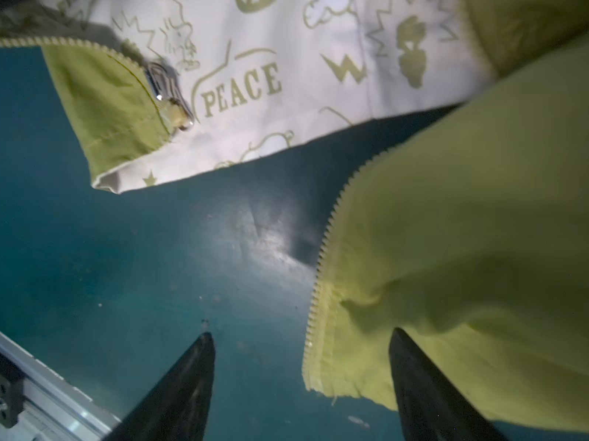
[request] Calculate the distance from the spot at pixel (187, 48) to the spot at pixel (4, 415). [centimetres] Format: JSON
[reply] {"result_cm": 37.4}
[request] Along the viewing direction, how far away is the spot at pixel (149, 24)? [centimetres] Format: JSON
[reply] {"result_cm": 11.9}
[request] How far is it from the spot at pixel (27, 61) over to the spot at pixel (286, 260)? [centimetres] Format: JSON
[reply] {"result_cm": 20.3}
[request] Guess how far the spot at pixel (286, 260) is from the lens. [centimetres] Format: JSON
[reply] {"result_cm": 13.5}
